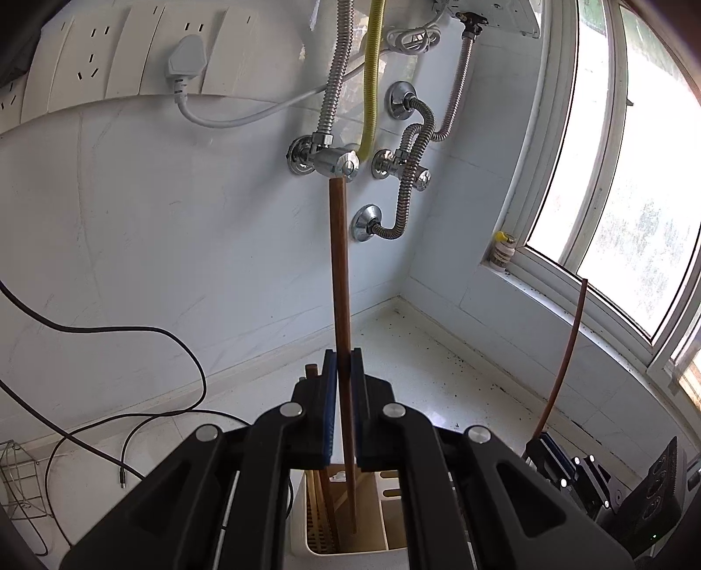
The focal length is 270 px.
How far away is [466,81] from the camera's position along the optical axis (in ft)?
1.264

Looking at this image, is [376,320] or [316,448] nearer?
[316,448]

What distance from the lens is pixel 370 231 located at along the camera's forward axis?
411 millimetres

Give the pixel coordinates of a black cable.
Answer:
(131, 329)

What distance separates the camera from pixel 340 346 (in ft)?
0.384

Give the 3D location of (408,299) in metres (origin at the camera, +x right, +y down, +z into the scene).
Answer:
(0.154, 0.014, 0.665)

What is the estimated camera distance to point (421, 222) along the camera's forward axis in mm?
556

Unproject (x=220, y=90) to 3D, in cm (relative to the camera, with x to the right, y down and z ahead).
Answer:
(-10.9, -17.6, 16.3)

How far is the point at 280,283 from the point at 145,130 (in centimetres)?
26.4

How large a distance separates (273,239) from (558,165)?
0.595 metres

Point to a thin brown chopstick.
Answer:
(568,351)

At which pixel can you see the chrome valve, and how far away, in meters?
(340,162), 0.234 meters

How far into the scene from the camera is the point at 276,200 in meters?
0.287

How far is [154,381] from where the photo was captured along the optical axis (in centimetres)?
28.1

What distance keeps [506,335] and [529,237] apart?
227mm

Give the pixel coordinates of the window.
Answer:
(631,176)

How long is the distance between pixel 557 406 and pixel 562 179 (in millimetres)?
503

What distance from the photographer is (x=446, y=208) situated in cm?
53.3

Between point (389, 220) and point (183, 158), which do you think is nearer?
point (183, 158)

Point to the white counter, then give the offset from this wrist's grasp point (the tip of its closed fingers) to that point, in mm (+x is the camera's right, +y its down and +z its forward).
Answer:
[438,364], offset (200, 118, 418)

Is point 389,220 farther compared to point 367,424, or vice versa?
point 389,220

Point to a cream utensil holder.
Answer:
[351, 546]

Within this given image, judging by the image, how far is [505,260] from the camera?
49.6 cm
